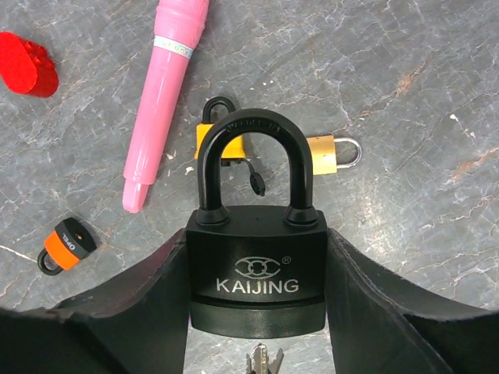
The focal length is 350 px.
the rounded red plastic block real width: 0.050 m.
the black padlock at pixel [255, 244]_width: 0.053 m.
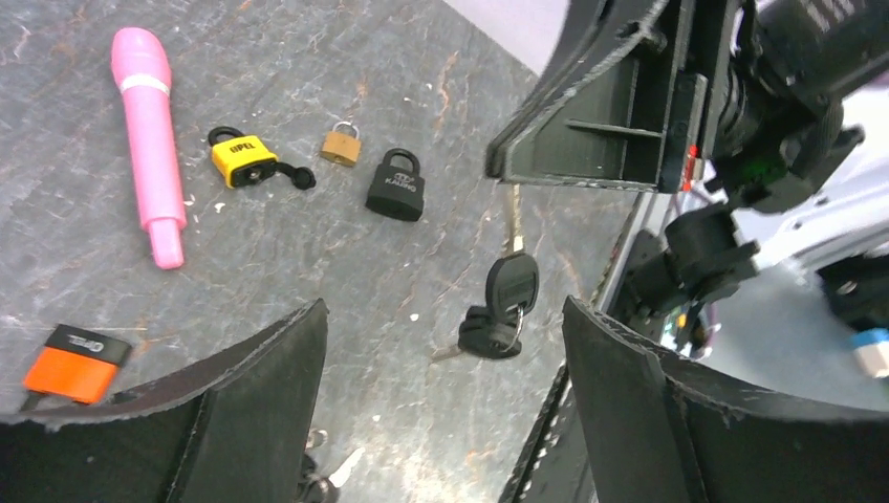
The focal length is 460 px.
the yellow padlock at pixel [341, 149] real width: 0.036 m.
